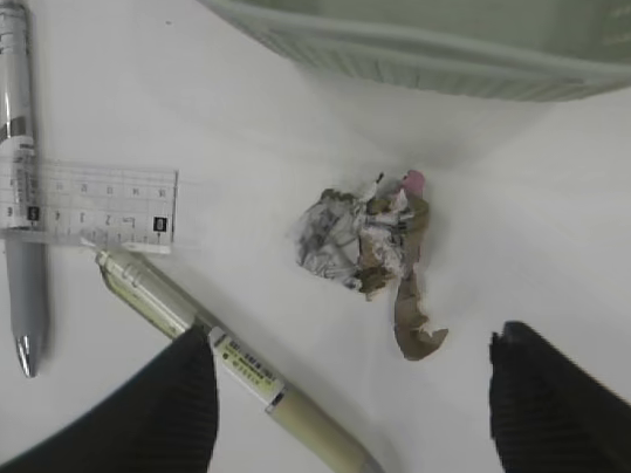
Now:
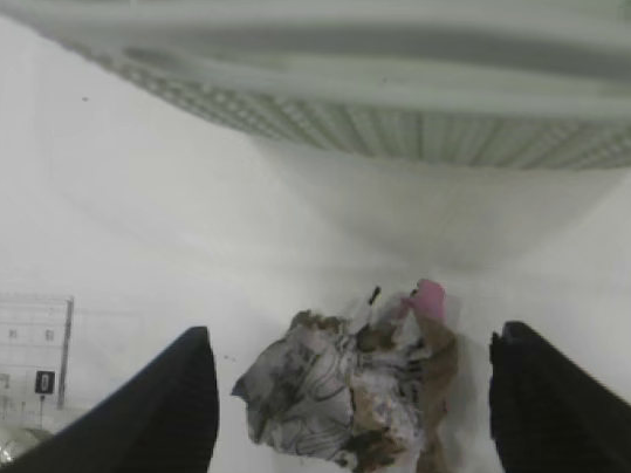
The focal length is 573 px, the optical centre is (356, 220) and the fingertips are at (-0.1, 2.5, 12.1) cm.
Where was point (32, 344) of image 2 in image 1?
[149, 199]
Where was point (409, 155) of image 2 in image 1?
[408, 84]
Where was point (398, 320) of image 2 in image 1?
[394, 195]
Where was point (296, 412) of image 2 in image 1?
[325, 250]
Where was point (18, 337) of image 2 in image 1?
[139, 194]
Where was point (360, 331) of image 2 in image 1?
[369, 201]
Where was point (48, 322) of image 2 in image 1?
[161, 184]
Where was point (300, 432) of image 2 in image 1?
[327, 263]
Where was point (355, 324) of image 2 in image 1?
[365, 197]
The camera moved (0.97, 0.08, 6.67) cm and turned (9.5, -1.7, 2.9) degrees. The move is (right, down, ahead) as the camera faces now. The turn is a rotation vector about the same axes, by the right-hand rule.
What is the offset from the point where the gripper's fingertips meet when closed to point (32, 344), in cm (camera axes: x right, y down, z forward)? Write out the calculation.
In image 1: (149, 199)
Lens distortion: small
Without the rotation = (149, 199) rotated by (-9.5, 1.7, -2.9) degrees = (168, 304)
Shift in x = 168 − 32 = 136 px
Pixels from centre = 168 − 356 = -188 px
Depth = (focal length × move right − pixels from centre × move ahead) ÷ shift = (573 × 0.97 − (-188) × 6.67) ÷ 136 = (555.81 − (-1253.96)) ÷ 136 = 1809.77 ÷ 136 = 13.3 cm
Right of the camera = (x − centre x) × depth ÷ focal length = (32 − 356) × 13.3 ÷ 573 = -7.5 cm
Down from the camera = (y − centre y) × depth ÷ focal length = (344 − 220) × 13.3 ÷ 573 = 2.9 cm
Offset = (right, down, depth) − fingertips = (-7.5, 2.9, 13.3) − (-0.1, 2.5, 12.1) = (-7.4, 0.4, 1.2) cm
Between the fingers? no
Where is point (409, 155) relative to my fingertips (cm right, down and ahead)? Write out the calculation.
In image 1: (408, 84)
Lens distortion: small
Without the rotation = (408, 84) rotated by (-9.5, 1.7, -2.9) degrees = (419, 178)
Shift in y = 178 − 155 = 23 px
Pixels from centre = 178 − 220 = -42 px
Depth = (focal length × move down − pixels from centre × move ahead) ÷ shift = (573 × 0.08 − (-42) × 6.67) ÷ 23 = (45.84 − (-280.14)) ÷ 23 = 325.98 ÷ 23 = 14.2 cm
Right of the camera = (x − centre x) × depth ÷ focal length = (409 − 356) × 14.2 ÷ 573 = 1.3 cm
Down from the camera = (y − centre y) × depth ÷ focal length = (155 − 220) × 14.2 ÷ 573 = -1.6 cm
Offset = (right, down, depth) − fingertips = (1.3, -1.6, 14.2) − (-0.1, 2.5, 12.1) = (1.4, -4.1, 2.1) cm
Between the fingers? no
